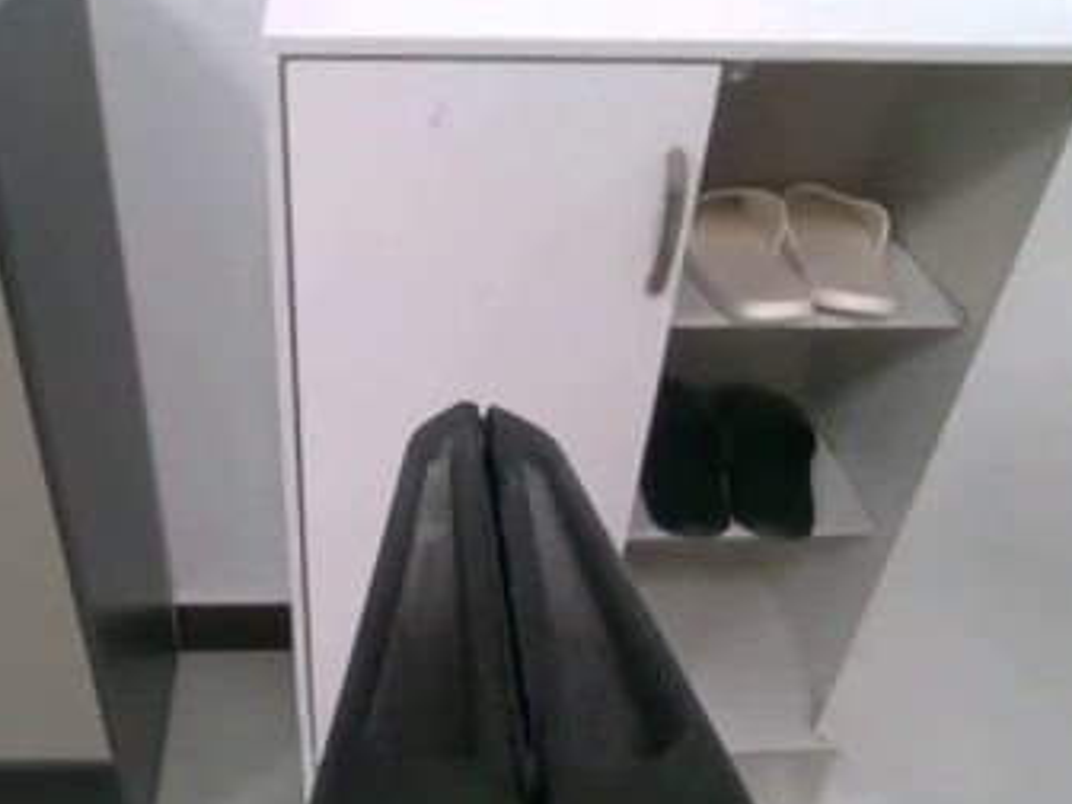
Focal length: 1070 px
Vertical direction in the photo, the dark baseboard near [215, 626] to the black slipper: up.
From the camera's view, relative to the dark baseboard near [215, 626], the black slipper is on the right.
